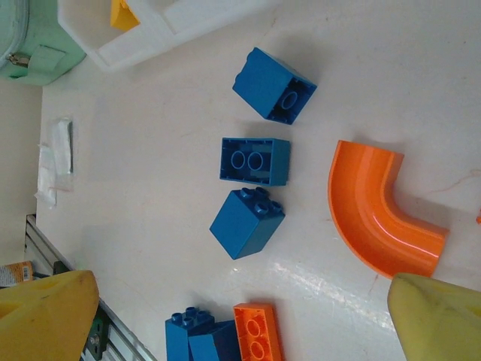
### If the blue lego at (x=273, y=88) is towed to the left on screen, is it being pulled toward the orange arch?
No

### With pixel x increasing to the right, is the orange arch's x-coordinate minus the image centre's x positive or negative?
Positive

